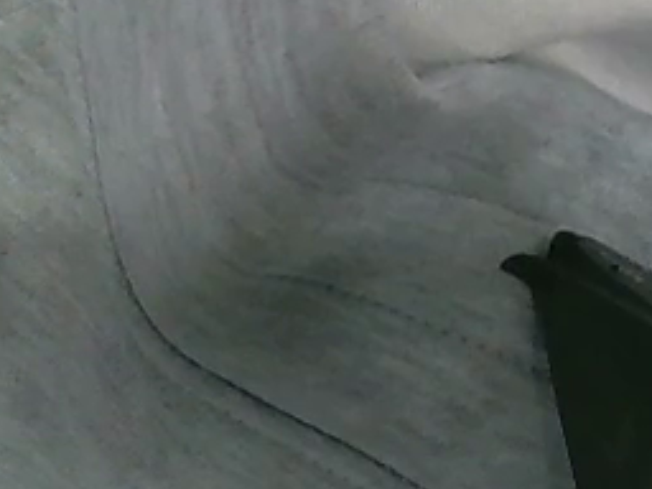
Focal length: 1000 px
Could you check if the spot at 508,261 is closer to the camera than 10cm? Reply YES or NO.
NO
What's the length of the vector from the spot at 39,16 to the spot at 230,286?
Close to 5.0cm.
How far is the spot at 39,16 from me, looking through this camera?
It's about 14.4cm away.
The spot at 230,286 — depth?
I'd say 15.4cm.
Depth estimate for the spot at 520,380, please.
14.9cm or so.
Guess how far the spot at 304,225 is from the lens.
It's 15.0cm away.
